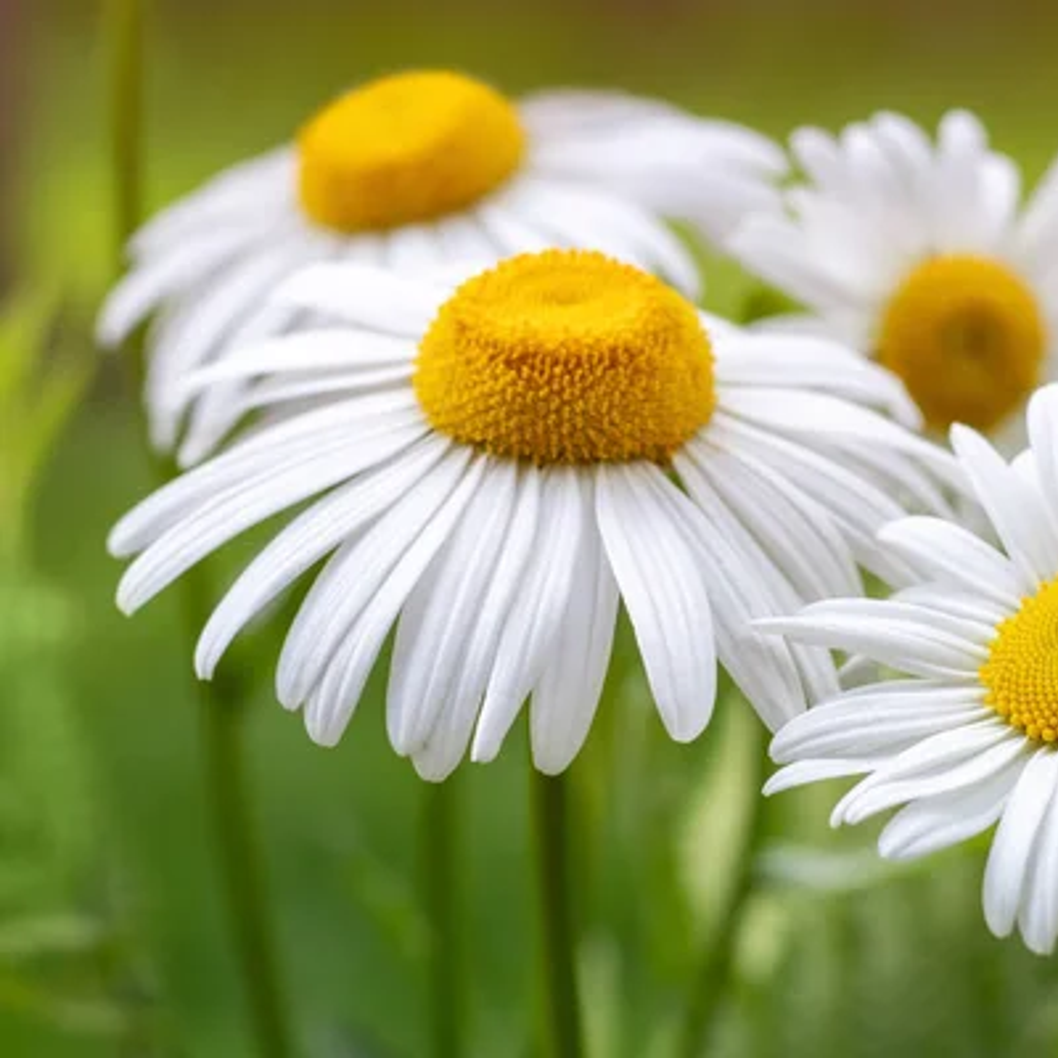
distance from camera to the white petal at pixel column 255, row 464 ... 223 mm.
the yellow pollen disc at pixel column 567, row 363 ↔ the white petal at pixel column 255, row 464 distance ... 24 mm.
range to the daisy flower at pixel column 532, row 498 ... 217 mm.
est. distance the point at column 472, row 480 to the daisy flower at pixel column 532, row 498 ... 5 mm.
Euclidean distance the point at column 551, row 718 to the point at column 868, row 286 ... 73 mm.
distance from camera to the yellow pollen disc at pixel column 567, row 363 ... 220 mm.
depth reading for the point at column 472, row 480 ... 217 mm.
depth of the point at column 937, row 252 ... 270 mm.
